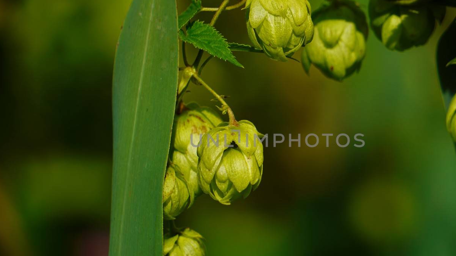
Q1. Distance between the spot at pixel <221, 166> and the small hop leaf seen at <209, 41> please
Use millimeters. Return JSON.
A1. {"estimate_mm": 46}

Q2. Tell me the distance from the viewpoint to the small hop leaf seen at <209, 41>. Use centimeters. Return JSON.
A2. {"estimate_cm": 29}

